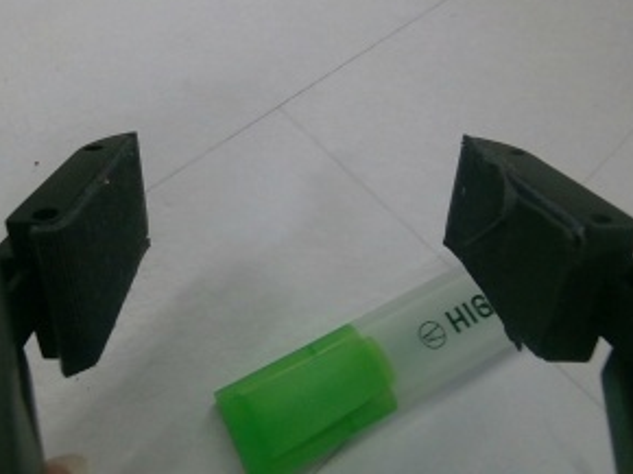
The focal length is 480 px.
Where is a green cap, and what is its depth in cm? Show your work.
Position in the image: (315, 396)
Edges: (234, 442), (388, 363)
Size in the image = √((388 − 234)² + (442 − 363)²) = 173 px
Actual size ≈ 4.3 cm
Depth = focal length × actual size / size in the image = 480 × 4.3 / 173 = 11.9 cm
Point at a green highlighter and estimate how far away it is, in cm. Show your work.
Position in the image: (376, 365)
Edges: (339, 330), (383, 415)
Size in the image = √((383 − 339)² + (415 − 330)²) = 96 px
Actual size ≈ 2.3 cm
Depth = focal length × actual size / size in the image = 480 × 2.3 / 96 = 11.5 cm
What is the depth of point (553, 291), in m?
0.079
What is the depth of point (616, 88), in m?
0.188
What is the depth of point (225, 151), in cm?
16.6
